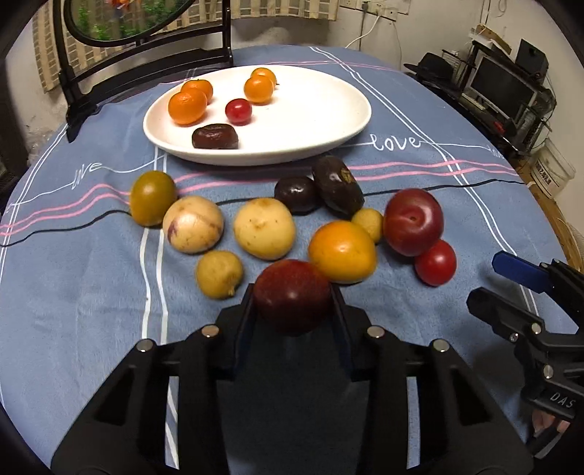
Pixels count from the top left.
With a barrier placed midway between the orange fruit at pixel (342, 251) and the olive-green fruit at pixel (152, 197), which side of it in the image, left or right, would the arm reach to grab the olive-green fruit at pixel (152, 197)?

Left

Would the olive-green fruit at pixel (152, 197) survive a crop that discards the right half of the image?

Yes

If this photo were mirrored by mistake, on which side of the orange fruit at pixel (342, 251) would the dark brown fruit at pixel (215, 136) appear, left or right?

Right

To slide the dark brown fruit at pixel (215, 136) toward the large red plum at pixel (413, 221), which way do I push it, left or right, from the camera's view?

Right

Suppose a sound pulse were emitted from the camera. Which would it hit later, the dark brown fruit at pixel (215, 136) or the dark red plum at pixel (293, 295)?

The dark brown fruit

